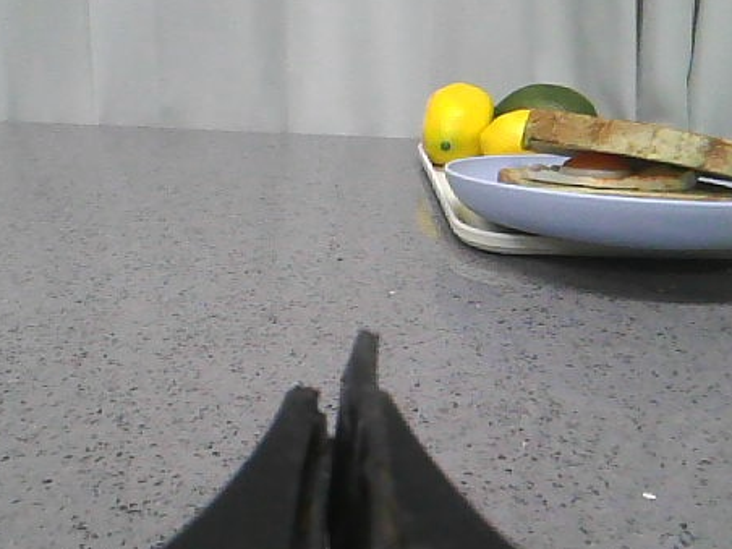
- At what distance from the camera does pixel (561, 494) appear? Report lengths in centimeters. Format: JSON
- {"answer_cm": 26.5}
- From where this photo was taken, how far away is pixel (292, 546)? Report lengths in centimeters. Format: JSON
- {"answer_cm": 7.6}
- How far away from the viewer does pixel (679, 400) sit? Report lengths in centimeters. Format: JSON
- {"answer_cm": 32.7}
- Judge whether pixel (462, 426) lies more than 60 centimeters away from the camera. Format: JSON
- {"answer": false}
